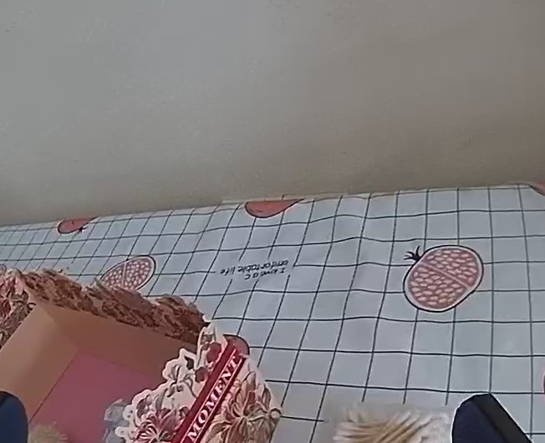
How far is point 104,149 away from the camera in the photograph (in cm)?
65.8

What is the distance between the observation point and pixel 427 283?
0.397 metres

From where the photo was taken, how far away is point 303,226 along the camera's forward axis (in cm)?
49.9

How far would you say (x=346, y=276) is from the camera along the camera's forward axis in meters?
0.431

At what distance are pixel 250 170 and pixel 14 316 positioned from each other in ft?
1.056

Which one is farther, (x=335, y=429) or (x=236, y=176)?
(x=236, y=176)

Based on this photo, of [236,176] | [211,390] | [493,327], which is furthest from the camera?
[236,176]

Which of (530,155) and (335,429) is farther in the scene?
(530,155)

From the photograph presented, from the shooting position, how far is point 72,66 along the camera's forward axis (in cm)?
57.8

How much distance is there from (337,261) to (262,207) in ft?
0.405

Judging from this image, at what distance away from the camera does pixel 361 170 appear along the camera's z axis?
0.564 meters

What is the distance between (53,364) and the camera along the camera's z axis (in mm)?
435

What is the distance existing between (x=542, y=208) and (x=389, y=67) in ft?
0.638

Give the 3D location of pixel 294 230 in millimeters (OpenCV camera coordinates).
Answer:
(22, 9, 499)

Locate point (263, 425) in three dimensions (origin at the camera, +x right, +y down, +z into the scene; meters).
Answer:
(-0.005, 0.137, 0.329)

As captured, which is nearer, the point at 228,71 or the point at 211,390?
the point at 211,390

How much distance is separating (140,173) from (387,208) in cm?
34.6

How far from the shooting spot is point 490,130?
0.480 metres

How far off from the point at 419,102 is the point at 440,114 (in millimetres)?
25

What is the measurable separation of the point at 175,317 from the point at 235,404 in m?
0.065

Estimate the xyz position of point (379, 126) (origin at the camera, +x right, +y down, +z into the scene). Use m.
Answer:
(0.112, -0.098, 0.520)

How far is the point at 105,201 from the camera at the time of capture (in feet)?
2.393

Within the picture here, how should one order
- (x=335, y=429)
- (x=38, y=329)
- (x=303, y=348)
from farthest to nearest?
(x=38, y=329)
(x=303, y=348)
(x=335, y=429)
